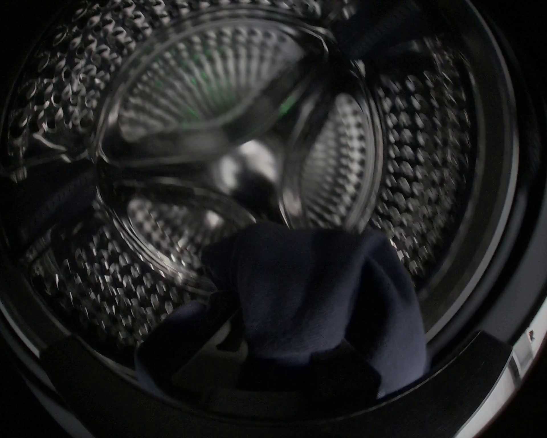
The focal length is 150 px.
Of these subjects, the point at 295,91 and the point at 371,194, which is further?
the point at 371,194

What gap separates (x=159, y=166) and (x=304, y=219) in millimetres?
235

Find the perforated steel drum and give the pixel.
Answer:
(422, 143)

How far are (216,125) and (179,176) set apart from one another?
0.083m

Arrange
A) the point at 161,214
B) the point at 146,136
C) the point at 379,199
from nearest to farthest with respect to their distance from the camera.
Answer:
the point at 146,136
the point at 161,214
the point at 379,199

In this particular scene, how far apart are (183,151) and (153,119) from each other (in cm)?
7.0

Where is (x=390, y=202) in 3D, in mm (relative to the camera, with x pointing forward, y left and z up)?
(232, -221, 30)

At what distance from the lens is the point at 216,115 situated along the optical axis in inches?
5.93

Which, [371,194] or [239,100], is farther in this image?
[371,194]

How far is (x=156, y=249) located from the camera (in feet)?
0.689

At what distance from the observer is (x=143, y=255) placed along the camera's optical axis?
0.198 m

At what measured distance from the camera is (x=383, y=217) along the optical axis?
247 mm

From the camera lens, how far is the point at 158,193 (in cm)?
18.5

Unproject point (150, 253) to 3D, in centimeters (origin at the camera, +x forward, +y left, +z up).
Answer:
(20.7, 21.1, -6.1)

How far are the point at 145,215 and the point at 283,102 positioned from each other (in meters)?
0.266

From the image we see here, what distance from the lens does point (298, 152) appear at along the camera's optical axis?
0.192 m

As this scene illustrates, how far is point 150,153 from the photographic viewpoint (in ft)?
0.514

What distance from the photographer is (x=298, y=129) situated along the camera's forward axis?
177mm
